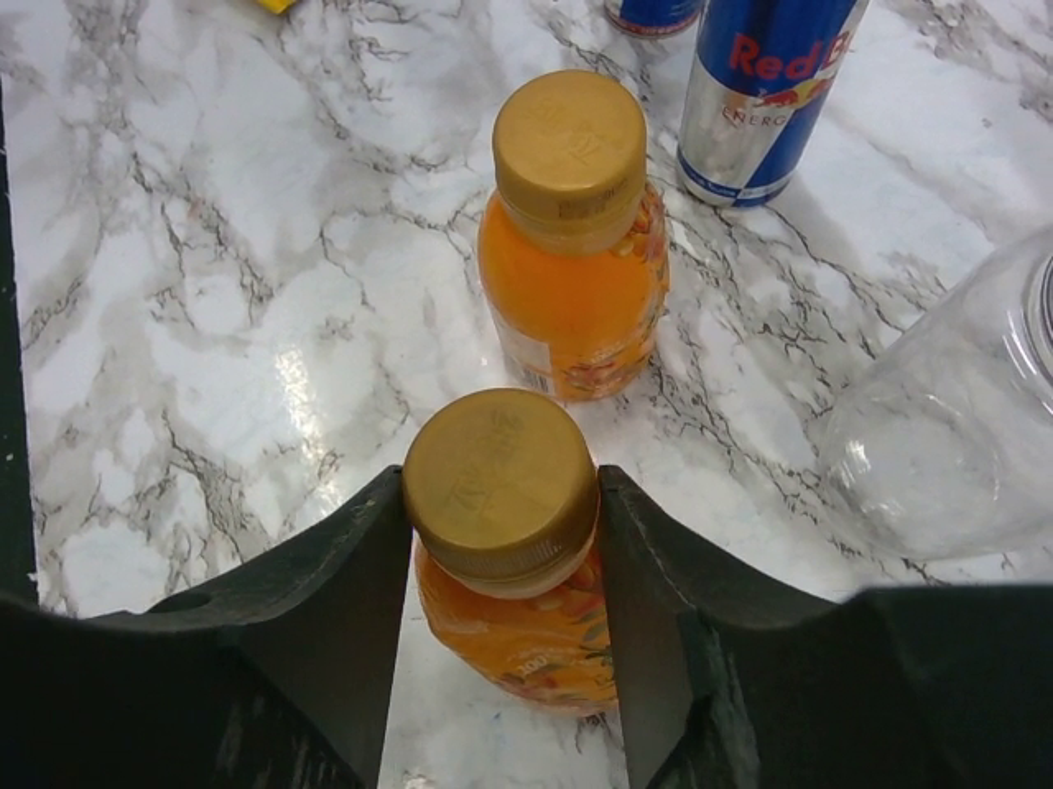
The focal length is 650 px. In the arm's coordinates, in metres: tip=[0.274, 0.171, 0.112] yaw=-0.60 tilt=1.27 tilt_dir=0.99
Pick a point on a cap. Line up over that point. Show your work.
Cap: pixel (499, 475)
Going straight down, the gripper lands at: (504, 483)
Offset right in the image ≈ 0.001 m
Offset up in the image ≈ -0.004 m
Image right, in the arm's axes = (cos(yaw), sin(yaw)) = (cos(-0.60), sin(-0.60)) = (0.825, -0.565)
Image up, in the arm's axes = (-sin(yaw), cos(yaw)) = (0.565, 0.825)
Move = offset right × image right + offset up × image up = 0.001 × (0.825, -0.565) + (-0.004) × (0.565, 0.825) = (-0.001, -0.004) m
New position = tip + move = (0.274, 0.171) + (-0.001, -0.004) = (0.273, 0.167) m
Distance to move = √((-0.001)² + (-0.004)²) = 0.004 m
Lined up to begin with (within 0.02 m)? 0.004 < 0.02, so yes
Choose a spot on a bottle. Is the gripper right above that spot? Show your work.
Bottle: pixel (571, 230)
Going straight down, the gripper lands at: (504, 483)
Offset right in the image ≈ 0.018 m
Offset up in the image ≈ 0.066 m
Image right, in the arm's axes = (cos(yaw), sin(yaw)) = (cos(-0.60), sin(-0.60)) = (0.825, -0.565)
Image up, in the arm's axes = (-sin(yaw), cos(yaw)) = (0.565, 0.825)
Move = offset right × image right + offset up × image up = 0.018 × (0.825, -0.565) + 0.066 × (0.565, 0.825) = (0.052, 0.044) m
New position = tip + move = (0.274, 0.171) + (0.052, 0.044) = (0.326, 0.215) m
Distance to move = √(0.052² + 0.044²) = 0.068 m
Lined up (within 0.02 m)? 0.068 ≥ 0.02, so no
